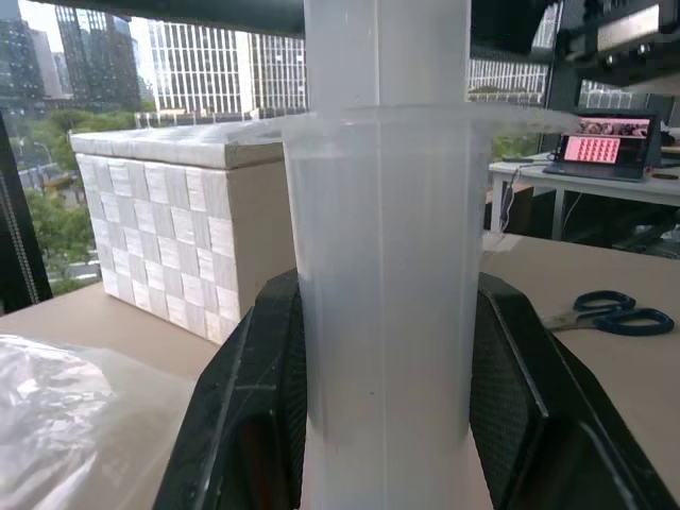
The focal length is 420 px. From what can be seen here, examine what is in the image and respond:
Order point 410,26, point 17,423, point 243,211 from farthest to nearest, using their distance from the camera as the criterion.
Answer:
point 243,211, point 17,423, point 410,26

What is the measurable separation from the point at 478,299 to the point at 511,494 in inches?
1.30

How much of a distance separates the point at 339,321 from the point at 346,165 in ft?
0.093

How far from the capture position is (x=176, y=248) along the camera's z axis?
1.185ft

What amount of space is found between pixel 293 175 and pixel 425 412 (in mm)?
51

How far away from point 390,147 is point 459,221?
0.69 inches

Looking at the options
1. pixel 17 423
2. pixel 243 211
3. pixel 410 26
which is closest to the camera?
pixel 410 26

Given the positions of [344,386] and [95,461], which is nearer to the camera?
[344,386]

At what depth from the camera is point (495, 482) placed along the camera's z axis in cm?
6.8

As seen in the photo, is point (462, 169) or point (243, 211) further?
point (243, 211)

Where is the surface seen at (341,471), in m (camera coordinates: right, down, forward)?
(0.000, 0.046, 0.088)

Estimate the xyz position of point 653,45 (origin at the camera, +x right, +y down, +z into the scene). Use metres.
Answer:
(0.088, -0.059, 0.114)

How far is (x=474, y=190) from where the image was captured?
0.071 m

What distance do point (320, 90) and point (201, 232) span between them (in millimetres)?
283

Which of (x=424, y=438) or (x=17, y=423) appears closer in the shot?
(x=424, y=438)

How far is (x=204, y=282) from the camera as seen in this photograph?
0.355 metres

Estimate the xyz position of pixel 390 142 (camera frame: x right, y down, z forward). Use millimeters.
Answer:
(8, -18, 66)

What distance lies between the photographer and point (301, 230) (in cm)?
7.7

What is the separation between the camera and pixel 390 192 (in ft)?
0.224

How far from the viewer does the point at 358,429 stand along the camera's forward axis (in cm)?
8.3

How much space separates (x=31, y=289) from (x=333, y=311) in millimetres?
722

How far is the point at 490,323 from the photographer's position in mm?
73

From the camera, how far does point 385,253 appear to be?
7.1 centimetres
